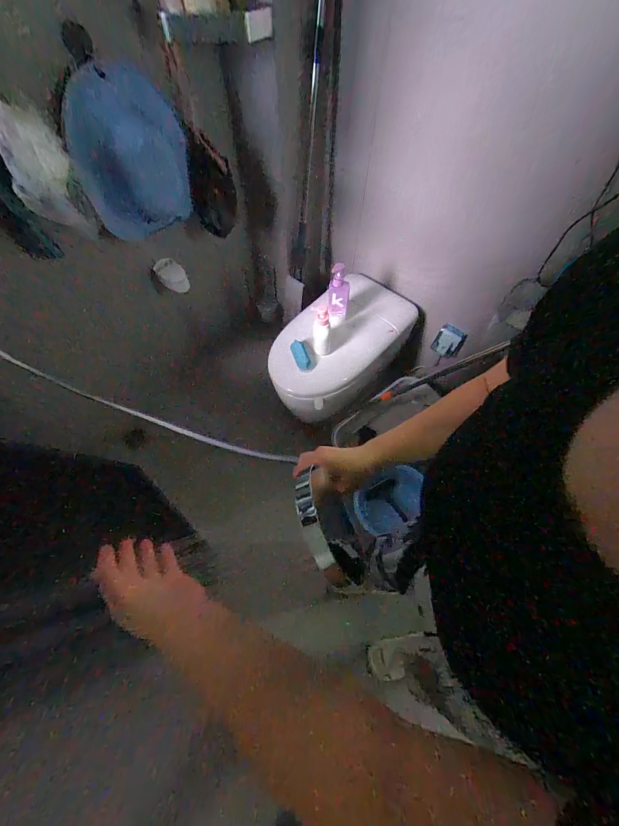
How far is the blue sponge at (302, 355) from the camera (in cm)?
121.1
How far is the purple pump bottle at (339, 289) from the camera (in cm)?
119.6
